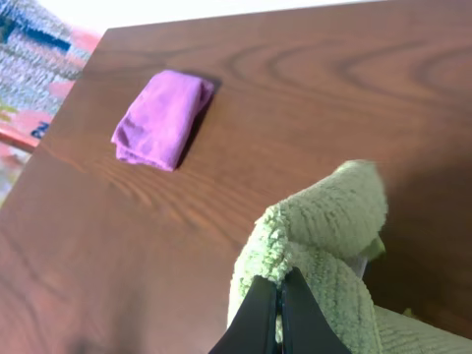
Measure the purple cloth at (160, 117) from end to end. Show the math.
Actual span ≈ 15.0 cm
Edge pixels: (138, 163), (182, 74)
Apparent span = √((182 − 138)² + (163 − 74)²) = 99 px
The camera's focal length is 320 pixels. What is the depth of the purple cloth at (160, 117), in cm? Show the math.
Depth = focal length × actual span ÷ apparent span = 320 × 15.0 ÷ 99 = 48.5 cm
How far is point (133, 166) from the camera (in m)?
0.524
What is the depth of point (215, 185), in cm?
41.4
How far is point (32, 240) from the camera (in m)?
0.603
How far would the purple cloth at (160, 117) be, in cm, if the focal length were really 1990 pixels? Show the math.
Depth = focal length × actual span ÷ apparent span = 1990 × 15.0 ÷ 99 = 301.5 cm
